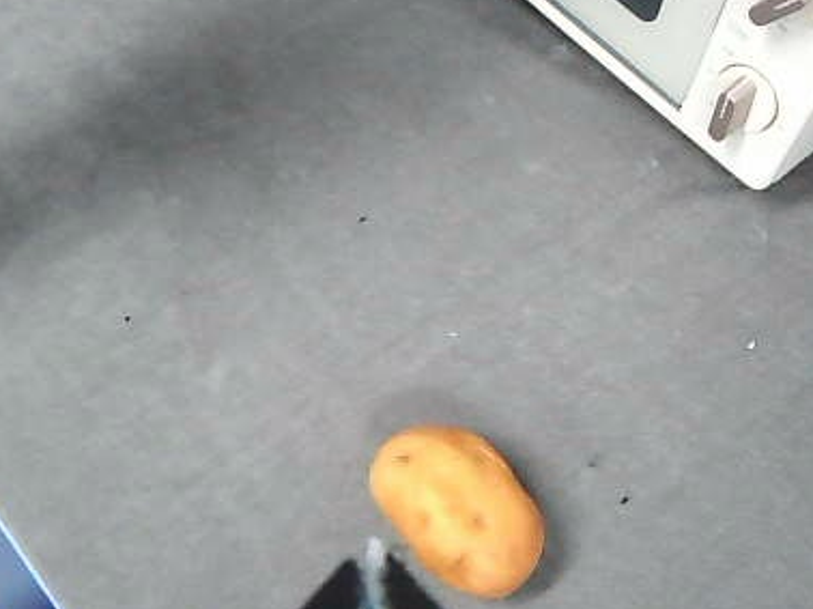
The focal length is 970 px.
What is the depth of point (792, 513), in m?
0.490
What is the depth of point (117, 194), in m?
0.561
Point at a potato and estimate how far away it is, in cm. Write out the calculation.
Location: (450, 493)
Edge pixels: (402, 431), (520, 585)
Span in the image = √((520 - 402)² + (585 - 431)²) = 194 px
Physical span ≈ 8.9 cm
Distance from the camera = focal length · physical span / span in the image = 970 · 8.9 / 194 = 44.5 cm
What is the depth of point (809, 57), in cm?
44.1
